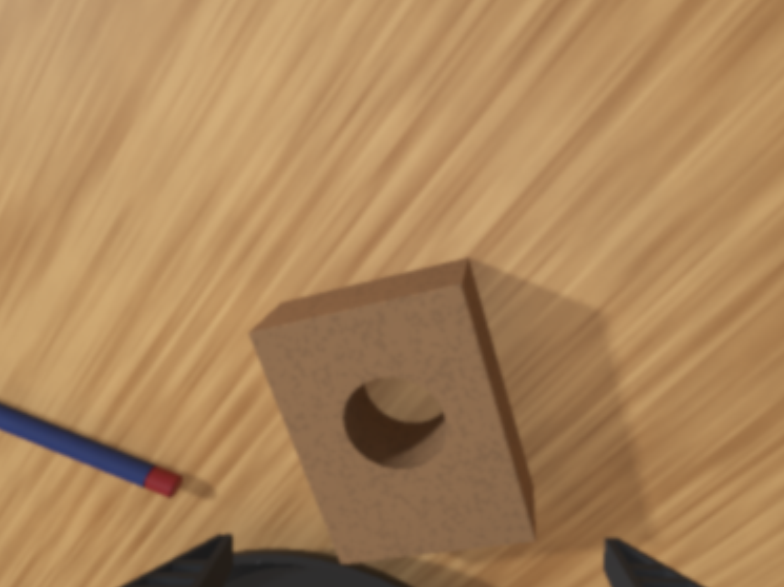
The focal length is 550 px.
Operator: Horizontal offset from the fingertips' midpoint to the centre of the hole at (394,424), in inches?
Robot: 1.0
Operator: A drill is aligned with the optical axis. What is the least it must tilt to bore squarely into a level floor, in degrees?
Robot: 24
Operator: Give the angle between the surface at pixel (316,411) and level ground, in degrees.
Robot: 0
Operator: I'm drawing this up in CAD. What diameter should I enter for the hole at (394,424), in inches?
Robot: 1.4
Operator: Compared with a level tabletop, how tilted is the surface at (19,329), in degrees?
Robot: 0
